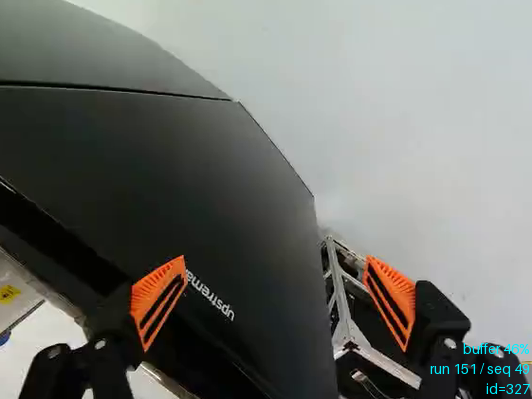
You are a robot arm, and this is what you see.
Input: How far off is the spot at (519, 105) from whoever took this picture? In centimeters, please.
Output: about 70.0 cm
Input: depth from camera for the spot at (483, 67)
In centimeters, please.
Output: about 68.0 cm
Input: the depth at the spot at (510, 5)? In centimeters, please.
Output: about 61.6 cm
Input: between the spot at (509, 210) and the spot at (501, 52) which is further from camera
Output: the spot at (509, 210)
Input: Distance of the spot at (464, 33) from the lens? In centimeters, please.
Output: about 65.9 cm
